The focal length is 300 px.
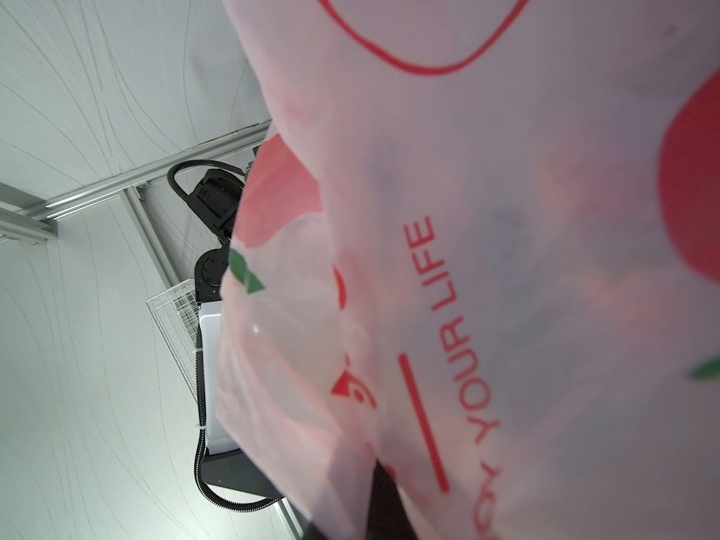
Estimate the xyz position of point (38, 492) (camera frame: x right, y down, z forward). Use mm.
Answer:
(-610, 395, 579)

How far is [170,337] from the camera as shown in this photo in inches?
25.68

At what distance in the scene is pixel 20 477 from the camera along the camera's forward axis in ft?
1.882

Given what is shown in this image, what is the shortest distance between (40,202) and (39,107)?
27.0 cm

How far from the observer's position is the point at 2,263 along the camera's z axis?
1.952 feet

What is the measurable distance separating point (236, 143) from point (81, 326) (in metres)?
0.494

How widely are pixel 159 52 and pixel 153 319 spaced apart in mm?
481

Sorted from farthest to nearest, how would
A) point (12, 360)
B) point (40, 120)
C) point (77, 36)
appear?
point (12, 360) > point (40, 120) > point (77, 36)

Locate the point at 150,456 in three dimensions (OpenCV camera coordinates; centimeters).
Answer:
(-43.3, 36.1, 62.9)

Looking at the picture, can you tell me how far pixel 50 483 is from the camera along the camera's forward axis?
58.4 centimetres

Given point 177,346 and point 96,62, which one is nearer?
point 96,62

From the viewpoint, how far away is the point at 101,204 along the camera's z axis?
25.54 inches

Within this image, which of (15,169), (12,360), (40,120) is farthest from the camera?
(12,360)

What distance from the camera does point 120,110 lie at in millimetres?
489

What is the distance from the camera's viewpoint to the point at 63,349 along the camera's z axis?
1.997 feet

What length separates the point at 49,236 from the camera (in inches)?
24.09

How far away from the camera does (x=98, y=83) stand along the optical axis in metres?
0.428

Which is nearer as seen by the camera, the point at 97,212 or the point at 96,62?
the point at 96,62

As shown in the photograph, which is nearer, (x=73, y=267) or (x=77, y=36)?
(x=77, y=36)

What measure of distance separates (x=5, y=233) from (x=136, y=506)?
0.547m

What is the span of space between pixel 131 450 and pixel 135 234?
1.385ft

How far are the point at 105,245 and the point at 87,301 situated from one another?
115 mm

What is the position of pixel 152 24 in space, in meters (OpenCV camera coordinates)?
(-0.279, -0.310, 0.396)
